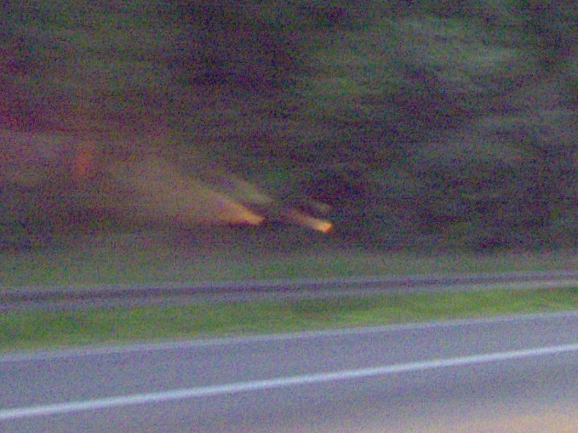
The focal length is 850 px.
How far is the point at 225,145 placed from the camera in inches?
1028

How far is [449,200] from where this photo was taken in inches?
1034

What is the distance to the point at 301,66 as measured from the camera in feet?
93.8

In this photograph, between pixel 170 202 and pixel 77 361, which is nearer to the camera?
pixel 77 361

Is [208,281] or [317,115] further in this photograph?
[317,115]

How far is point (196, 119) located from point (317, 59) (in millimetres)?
4106

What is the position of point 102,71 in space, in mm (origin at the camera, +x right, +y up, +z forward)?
(-4183, 3225, 21033)

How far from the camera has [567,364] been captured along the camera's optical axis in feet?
30.8

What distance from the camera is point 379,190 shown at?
88.3ft

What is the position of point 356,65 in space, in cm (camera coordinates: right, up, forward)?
(213, 449, 2652)

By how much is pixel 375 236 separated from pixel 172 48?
8.52 metres

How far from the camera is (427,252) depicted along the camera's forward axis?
21440 mm

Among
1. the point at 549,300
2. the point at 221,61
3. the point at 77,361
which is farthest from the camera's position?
the point at 221,61

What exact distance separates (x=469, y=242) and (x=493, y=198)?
2173 mm

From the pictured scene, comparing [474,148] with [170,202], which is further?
[474,148]

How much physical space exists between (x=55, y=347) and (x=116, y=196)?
9.80 meters

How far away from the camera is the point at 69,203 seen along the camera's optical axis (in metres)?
20.9

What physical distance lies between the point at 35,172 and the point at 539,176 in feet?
60.1

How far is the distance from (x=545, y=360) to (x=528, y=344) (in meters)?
1.60

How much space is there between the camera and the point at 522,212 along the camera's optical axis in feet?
88.7

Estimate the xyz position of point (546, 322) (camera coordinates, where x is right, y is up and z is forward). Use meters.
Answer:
(4.45, -1.79, 14.20)

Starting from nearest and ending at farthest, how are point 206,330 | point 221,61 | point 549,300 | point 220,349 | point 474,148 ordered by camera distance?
point 220,349 → point 206,330 → point 549,300 → point 474,148 → point 221,61

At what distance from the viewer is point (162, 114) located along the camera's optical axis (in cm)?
2417
